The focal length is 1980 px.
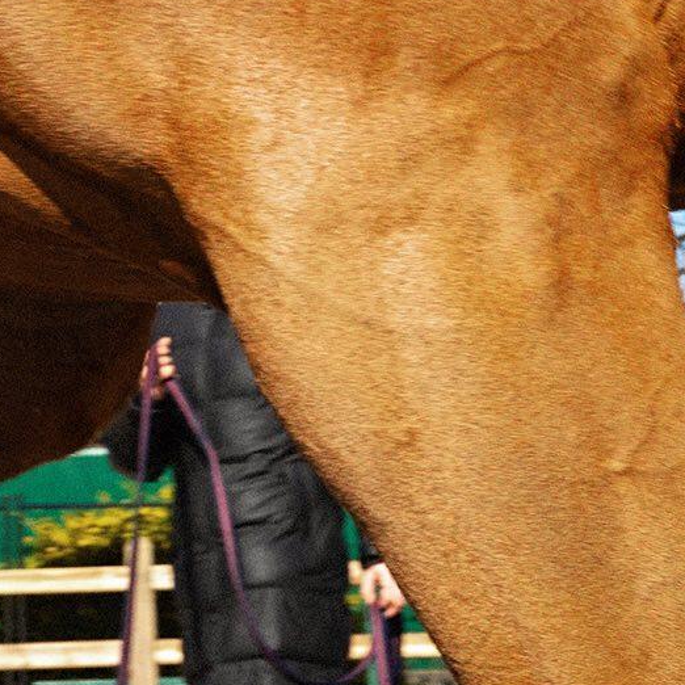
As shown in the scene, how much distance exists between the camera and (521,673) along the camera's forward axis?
1423 millimetres

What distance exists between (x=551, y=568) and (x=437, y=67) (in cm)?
36

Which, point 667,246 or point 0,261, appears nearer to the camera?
point 667,246

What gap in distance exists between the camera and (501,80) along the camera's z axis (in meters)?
1.36

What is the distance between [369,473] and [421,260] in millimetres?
161

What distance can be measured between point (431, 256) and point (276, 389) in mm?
162

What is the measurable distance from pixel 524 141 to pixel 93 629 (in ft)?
31.1

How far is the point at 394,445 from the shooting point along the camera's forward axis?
1410 mm

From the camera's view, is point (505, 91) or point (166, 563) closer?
point (505, 91)

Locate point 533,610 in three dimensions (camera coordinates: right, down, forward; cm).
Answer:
(13, 19, 141)

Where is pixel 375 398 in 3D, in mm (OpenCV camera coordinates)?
(23, 39, 1409)

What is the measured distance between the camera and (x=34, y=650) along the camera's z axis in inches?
391

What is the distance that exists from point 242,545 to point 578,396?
3.90 metres

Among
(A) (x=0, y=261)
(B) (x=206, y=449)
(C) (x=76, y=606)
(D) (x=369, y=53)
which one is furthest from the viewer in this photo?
(C) (x=76, y=606)

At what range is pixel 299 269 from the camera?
1.40 m

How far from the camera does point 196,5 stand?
1375mm

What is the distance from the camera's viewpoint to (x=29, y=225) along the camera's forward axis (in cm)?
166

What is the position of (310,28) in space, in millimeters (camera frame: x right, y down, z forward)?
(-22, -216, 1358)

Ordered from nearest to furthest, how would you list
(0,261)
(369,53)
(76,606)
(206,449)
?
(369,53) < (0,261) < (206,449) < (76,606)

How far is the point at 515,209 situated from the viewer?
4.51 ft

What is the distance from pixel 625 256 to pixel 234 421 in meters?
3.90

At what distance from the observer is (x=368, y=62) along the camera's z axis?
1360mm

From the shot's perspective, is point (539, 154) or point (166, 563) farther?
point (166, 563)
